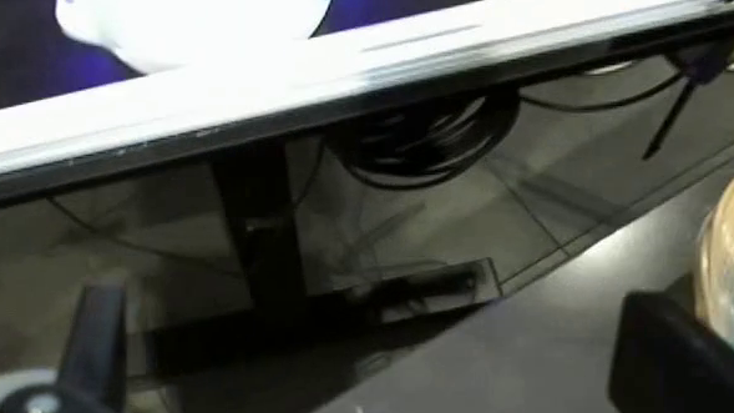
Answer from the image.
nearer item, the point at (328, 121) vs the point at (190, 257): point at (328, 121)
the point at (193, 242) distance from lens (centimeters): 128
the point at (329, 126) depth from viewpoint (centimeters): 53
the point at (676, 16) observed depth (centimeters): 53
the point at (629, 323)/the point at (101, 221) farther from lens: point at (101, 221)
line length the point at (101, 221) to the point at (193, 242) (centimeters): 14
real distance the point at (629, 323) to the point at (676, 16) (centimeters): 40
